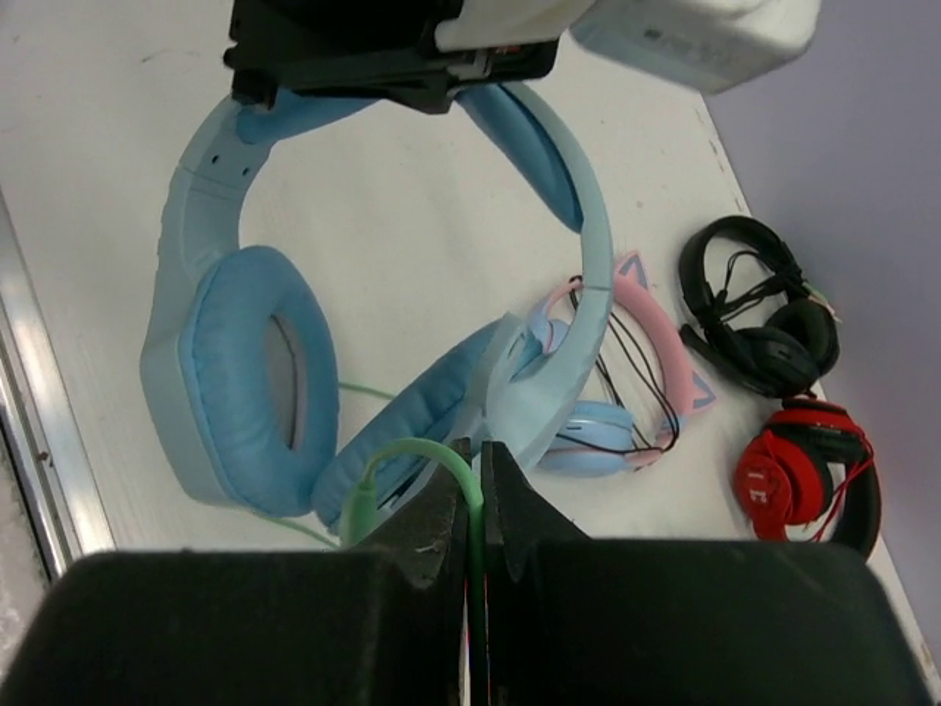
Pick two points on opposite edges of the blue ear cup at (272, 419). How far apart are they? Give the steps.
Real size ≈ 10.9 cm
Edges: (231, 254), (296, 516)
Size in the image = √((296 − 231)² + (516 − 254)²) = 270 px
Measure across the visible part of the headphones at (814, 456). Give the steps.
Real size ≈ 12.0 cm
Edges: (802, 523), (824, 402)
Size in the image = √((824 − 802)² + (523 − 402)²) = 123 px
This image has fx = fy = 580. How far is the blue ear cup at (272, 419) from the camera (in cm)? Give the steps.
Distance from the camera = focal length × real size / size in the image = 580 × 10.9 / 270 = 23.4 cm
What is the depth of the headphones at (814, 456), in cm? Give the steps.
Distance from the camera = focal length × real size / size in the image = 580 × 12.0 / 123 = 56.6 cm
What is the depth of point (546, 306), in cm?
48.2
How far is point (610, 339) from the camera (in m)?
0.557
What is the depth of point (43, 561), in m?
0.354
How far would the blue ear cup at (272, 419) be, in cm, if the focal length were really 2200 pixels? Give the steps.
Distance from the camera = focal length × real size / size in the image = 2200 × 10.9 / 270 = 88.8 cm
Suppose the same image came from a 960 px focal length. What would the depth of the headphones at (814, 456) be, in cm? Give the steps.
Distance from the camera = focal length × real size / size in the image = 960 × 12.0 / 123 = 93.7 cm
